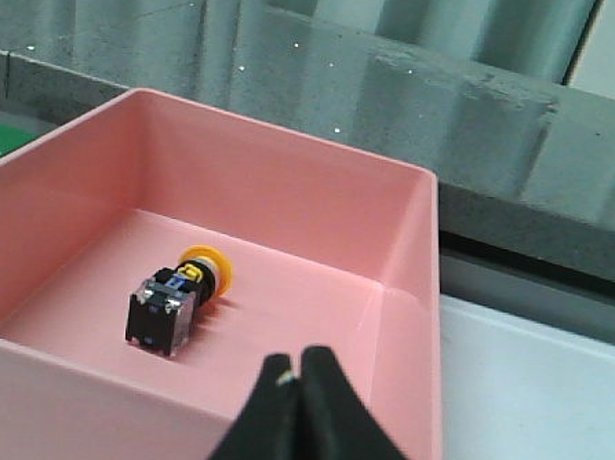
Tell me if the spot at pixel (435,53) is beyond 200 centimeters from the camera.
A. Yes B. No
B
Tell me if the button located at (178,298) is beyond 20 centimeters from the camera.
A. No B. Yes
B
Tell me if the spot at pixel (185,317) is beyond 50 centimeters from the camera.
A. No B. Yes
A
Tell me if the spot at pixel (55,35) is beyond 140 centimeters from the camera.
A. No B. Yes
A
